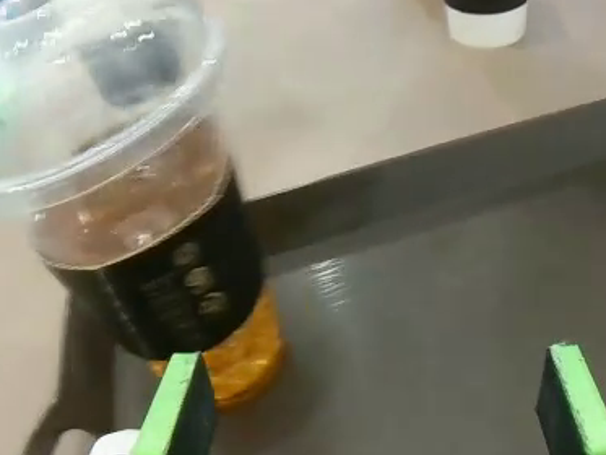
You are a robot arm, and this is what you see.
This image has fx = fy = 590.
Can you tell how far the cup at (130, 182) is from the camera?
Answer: About 15.6cm.
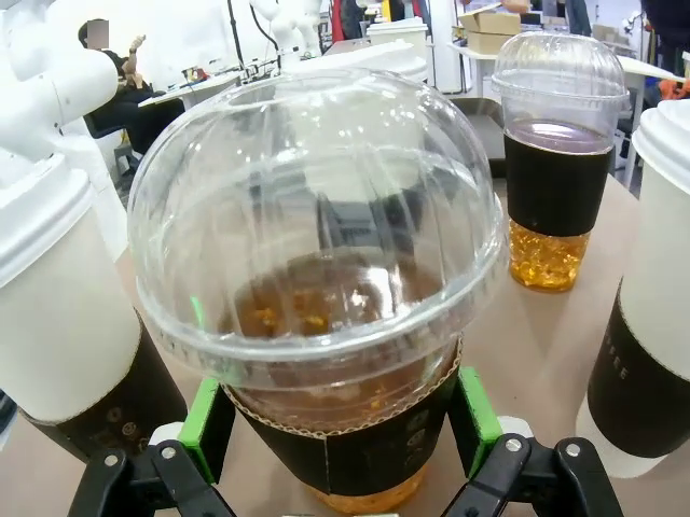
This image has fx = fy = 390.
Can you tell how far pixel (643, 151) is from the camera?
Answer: About 9.0cm.
